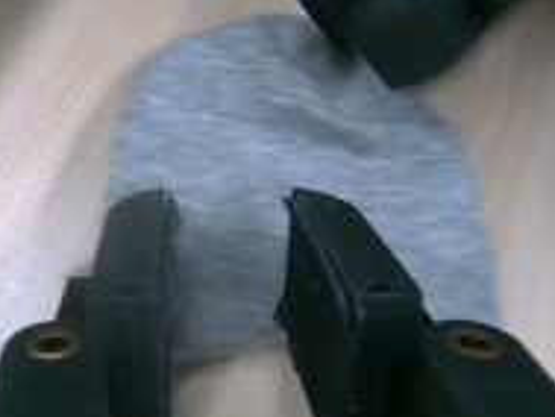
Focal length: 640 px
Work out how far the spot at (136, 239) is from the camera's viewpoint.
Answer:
82 millimetres
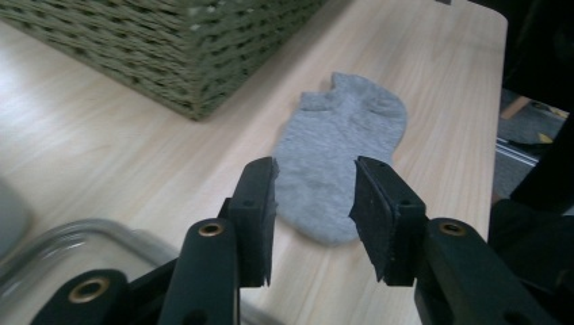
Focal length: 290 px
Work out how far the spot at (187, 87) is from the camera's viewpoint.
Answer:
182 millimetres
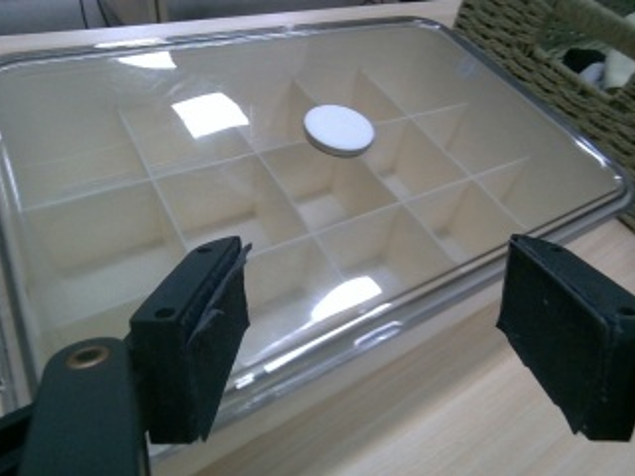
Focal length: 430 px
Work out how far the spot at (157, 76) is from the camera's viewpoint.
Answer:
246 millimetres
